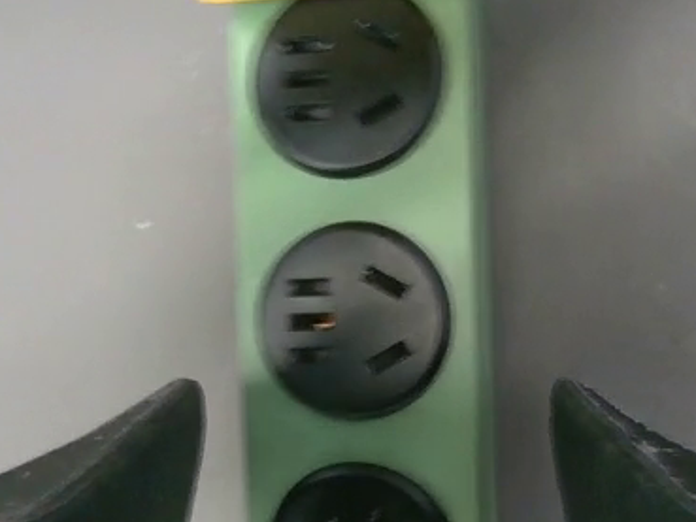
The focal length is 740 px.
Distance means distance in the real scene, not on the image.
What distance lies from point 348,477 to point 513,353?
0.047m

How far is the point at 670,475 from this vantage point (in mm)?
91

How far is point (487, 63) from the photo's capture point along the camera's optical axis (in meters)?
0.161

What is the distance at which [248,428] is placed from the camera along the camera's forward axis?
0.142m

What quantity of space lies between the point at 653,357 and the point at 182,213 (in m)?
0.111

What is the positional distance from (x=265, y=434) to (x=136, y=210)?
0.070m

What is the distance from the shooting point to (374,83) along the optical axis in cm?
13.5

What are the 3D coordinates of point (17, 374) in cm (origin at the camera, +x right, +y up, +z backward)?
(-8.2, -2.8, -18.8)

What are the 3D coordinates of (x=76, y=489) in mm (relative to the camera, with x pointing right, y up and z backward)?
(-33, -28, -91)

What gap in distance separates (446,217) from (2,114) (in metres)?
0.122

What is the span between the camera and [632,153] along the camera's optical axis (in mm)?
153

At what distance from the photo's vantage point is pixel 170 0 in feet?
0.592

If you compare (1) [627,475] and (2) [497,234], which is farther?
(2) [497,234]

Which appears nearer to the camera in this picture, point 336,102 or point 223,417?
point 336,102

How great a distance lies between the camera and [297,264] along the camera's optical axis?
0.138 m

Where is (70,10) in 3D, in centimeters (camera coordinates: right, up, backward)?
(-6.7, 6.1, -18.7)

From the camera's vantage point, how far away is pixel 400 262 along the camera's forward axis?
0.439 feet

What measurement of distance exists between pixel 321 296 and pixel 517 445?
0.187 ft

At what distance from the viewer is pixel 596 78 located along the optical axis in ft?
0.511

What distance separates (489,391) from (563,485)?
0.076ft

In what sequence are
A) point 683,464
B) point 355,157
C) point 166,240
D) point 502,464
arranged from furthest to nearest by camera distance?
point 166,240 > point 502,464 > point 355,157 > point 683,464

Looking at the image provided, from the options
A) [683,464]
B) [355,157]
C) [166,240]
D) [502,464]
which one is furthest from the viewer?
[166,240]

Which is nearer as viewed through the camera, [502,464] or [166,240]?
[502,464]
